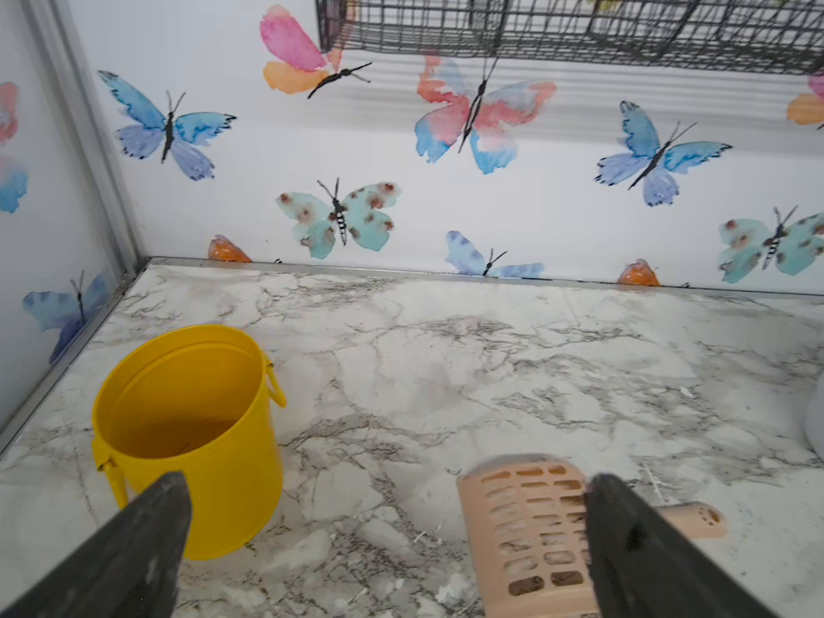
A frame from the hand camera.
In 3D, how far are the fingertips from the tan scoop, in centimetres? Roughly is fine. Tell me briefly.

The fingertips are 25 centimeters from the tan scoop.

